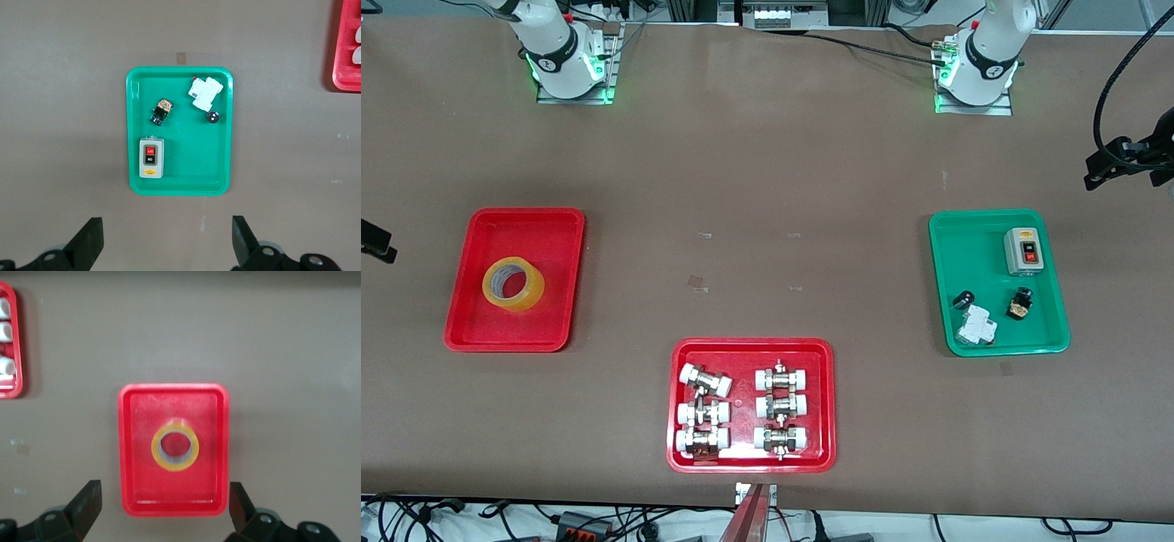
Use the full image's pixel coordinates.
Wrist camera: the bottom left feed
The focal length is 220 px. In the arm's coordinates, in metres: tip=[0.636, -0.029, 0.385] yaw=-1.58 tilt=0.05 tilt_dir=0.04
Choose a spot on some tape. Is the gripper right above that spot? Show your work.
Tape: at (159, 452)
Where the gripper would land: (176, 421)
Error right in the picture ≈ -0.040 m
Error up in the picture ≈ -0.068 m
Picture right, in the arm's axes = (cos(yaw), sin(yaw)) = (cos(-1.58), sin(-1.58)) = (-0.009, -1.000)
Picture up, in the arm's axes = (-sin(yaw), cos(yaw)) = (1.000, -0.009)
Move = error right · picture right + error up · picture up = -0.040 · (-0.009, -1.000) + (-0.068) · (1.000, -0.009) = (-0.068, 0.041) m
Goal = tip + move = (0.636, -0.029) + (-0.068, 0.041) = (0.568, 0.012) m
Length of the move = √((-0.068)² + 0.041²) = 0.079 m
Lined up (within 0.02 m)? 0.079 ≥ 0.02, so no
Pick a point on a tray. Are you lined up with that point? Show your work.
Tray: at (141, 418)
Where the gripper would land: (176, 421)
Error right in the picture ≈ -0.088 m
Error up in the picture ≈ 0.009 m
Picture right, in the arm's axes = (cos(yaw), sin(yaw)) = (cos(-1.58), sin(-1.58)) = (-0.009, -1.000)
Picture up, in the arm's axes = (-sin(yaw), cos(yaw)) = (1.000, -0.009)
Move = error right · picture right + error up · picture up = -0.088 · (-0.009, -1.000) + 0.009 · (1.000, -0.009) = (0.010, 0.088) m
Goal = tip + move = (0.636, -0.029) + (0.010, 0.088) = (0.646, 0.059) m
Length of the move = √(0.010² + 0.088²) = 0.089 m
Lined up (within 0.02 m)? 0.089 ≥ 0.02, so no
